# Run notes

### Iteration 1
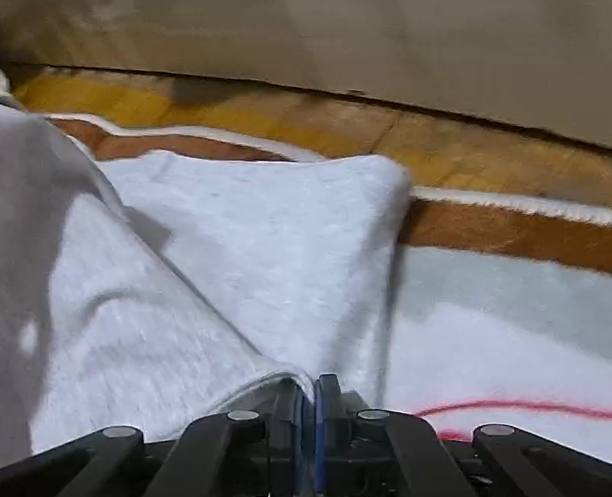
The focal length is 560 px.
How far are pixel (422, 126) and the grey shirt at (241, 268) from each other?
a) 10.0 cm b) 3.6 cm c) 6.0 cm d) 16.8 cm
a) 10.0 cm

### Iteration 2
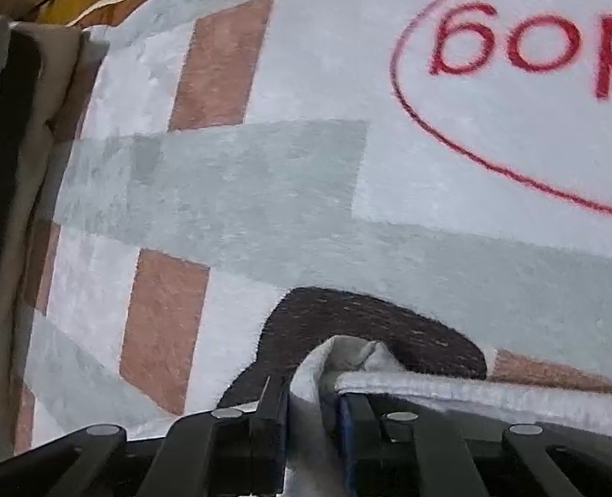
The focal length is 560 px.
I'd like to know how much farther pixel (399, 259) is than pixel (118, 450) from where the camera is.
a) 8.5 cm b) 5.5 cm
a) 8.5 cm
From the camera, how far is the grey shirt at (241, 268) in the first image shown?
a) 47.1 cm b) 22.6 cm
b) 22.6 cm
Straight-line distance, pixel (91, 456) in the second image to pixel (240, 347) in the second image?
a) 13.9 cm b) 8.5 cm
a) 13.9 cm

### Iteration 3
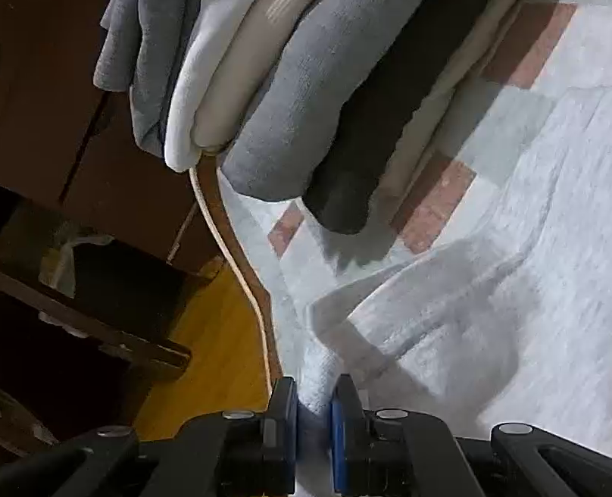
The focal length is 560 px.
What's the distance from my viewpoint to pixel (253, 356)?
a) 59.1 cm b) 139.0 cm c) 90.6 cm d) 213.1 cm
a) 59.1 cm
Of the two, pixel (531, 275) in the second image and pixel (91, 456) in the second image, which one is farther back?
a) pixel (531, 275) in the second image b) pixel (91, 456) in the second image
a) pixel (531, 275) in the second image

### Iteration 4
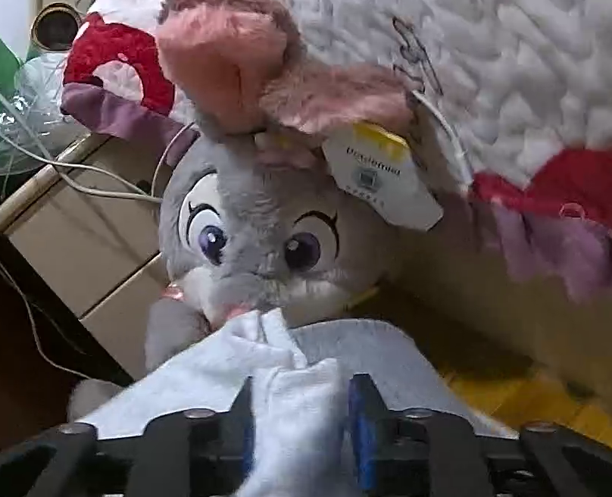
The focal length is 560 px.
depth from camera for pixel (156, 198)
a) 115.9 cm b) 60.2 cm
b) 60.2 cm
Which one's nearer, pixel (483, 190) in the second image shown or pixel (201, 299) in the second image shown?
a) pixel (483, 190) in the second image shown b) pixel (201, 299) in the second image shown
a) pixel (483, 190) in the second image shown
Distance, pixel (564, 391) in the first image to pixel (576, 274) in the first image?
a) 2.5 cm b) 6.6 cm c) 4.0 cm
c) 4.0 cm
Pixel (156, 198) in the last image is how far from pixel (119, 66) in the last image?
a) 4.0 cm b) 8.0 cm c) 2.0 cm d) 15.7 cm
d) 15.7 cm
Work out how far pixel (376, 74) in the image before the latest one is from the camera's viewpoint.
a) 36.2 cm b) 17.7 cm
a) 36.2 cm
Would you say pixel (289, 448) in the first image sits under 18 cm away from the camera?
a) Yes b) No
a) Yes
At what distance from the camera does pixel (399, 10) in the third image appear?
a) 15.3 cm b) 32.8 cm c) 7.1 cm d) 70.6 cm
b) 32.8 cm
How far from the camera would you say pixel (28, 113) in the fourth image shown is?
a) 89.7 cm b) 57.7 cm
b) 57.7 cm
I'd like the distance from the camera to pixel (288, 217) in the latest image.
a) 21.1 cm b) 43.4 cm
b) 43.4 cm
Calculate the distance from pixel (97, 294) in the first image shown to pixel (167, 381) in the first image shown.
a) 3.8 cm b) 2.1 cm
a) 3.8 cm
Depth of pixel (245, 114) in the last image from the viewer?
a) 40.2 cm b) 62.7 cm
a) 40.2 cm
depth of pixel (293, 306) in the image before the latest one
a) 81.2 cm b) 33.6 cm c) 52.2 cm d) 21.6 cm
c) 52.2 cm
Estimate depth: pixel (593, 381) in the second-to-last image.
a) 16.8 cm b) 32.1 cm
a) 16.8 cm
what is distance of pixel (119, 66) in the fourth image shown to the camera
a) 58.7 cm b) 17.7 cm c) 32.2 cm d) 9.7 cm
a) 58.7 cm
